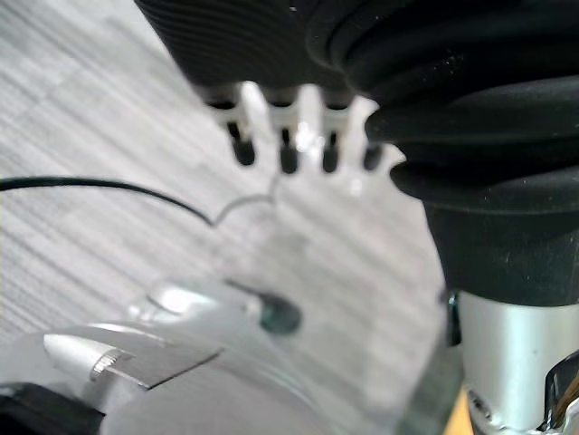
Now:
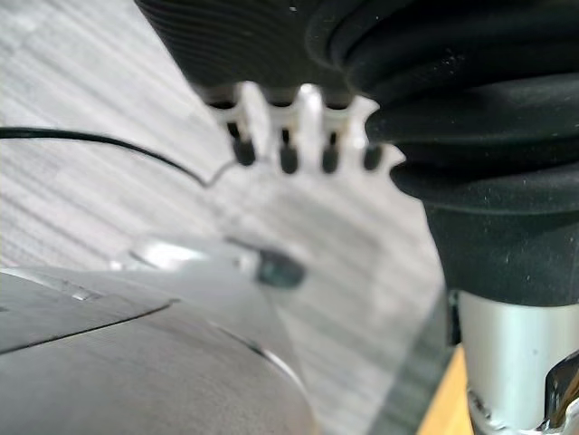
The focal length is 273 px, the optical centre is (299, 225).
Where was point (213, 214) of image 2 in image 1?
[213, 255]
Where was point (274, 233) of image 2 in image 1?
[273, 276]
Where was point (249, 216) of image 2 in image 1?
[248, 257]
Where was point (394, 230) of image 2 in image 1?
[391, 276]
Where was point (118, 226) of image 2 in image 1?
[120, 267]
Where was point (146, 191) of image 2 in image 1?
[150, 233]
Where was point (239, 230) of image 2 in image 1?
[238, 273]
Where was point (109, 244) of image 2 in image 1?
[108, 285]
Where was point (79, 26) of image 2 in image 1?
[102, 82]
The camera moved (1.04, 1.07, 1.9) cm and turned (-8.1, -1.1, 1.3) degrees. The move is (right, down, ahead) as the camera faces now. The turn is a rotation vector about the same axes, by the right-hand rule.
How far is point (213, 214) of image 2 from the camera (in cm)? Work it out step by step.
Same point in image 1: (213, 255)
Lens distortion: small
With the camera's turn undone = (213, 255) rotated by (8.1, 1.1, -1.3) degrees = (219, 218)
Parallax in x = 219 − 213 = 6 px, too small to triangulate
Depth by eye ≈ 54.2 cm
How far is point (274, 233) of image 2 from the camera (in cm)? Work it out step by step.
Same point in image 1: (273, 276)
Lens distortion: small
With the camera's turn undone = (273, 276) rotated by (8.1, 1.1, -1.3) degrees = (279, 237)
Parallax in x = 279 − 274 = 5 px, too small to triangulate
Depth by eye ≈ 56.8 cm
